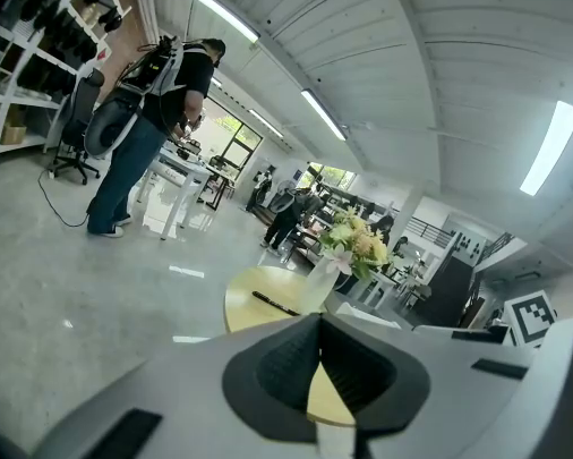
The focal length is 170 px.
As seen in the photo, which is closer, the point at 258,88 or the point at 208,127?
the point at 258,88

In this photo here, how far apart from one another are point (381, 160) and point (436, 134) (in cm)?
188.4

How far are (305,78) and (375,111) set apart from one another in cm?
126.2

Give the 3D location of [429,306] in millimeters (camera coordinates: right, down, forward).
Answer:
(4141, 2323, 3709)

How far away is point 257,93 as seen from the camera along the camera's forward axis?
359.1 centimetres

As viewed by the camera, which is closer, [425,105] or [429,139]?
[425,105]

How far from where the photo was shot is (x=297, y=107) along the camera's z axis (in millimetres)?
3327

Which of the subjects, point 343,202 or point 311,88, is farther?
point 343,202

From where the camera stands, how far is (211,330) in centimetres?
104.4

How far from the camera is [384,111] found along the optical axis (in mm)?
1987

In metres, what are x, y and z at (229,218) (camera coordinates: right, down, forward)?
(-1.199, -0.236, 3.572)

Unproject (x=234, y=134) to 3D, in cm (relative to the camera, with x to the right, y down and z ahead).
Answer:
(-151.7, -267.3, 450.6)

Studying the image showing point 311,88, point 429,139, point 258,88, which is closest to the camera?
point 429,139

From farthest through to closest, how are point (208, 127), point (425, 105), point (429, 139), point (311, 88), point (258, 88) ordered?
point (208, 127) → point (258, 88) → point (311, 88) → point (429, 139) → point (425, 105)

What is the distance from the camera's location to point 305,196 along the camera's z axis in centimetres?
282.4

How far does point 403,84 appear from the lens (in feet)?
4.45

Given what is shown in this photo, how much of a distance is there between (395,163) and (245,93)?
12.844 feet

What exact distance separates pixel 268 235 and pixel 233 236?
63.2 centimetres

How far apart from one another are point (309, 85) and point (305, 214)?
222.6 cm

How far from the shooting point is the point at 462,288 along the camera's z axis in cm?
371.4

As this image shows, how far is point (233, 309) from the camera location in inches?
13.59

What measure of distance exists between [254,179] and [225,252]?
117.89 inches

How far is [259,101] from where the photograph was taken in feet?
12.17
